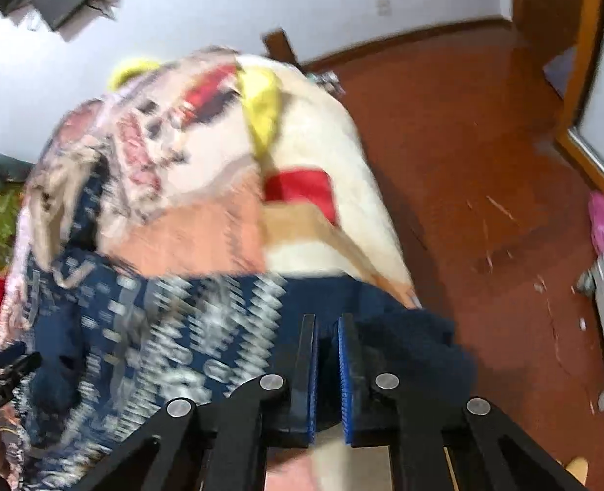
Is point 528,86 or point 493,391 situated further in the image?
point 528,86

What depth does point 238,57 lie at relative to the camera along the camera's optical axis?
1.618ft

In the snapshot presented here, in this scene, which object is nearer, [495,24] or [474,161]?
[474,161]

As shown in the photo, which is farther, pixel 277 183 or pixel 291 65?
pixel 291 65

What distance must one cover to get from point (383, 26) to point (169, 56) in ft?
3.64

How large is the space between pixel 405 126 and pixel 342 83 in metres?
0.45

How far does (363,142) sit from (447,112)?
367 millimetres

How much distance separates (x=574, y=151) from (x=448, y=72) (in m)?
0.69

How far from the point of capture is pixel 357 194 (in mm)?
344

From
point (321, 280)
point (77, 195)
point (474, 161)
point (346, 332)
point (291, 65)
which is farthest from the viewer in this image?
point (474, 161)

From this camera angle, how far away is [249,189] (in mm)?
292

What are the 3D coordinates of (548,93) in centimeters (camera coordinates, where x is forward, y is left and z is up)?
(84.6, -105.8, 67.0)

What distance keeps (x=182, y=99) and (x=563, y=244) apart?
97.7 centimetres

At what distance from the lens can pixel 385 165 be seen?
0.94 meters

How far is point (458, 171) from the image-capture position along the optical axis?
84.4 cm

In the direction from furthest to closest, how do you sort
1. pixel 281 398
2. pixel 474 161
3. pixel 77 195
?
1. pixel 474 161
2. pixel 77 195
3. pixel 281 398

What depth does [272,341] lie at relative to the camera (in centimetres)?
16.8

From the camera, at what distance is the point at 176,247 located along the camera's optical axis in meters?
0.22

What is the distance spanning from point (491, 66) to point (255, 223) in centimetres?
149.3

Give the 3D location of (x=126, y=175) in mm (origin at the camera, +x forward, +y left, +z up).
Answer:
(361, 249, 97)

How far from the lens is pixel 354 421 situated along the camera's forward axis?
6.3 centimetres

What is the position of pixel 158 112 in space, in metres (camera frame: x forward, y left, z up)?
(0.412, 0.236, 0.213)

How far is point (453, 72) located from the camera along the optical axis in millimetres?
1078
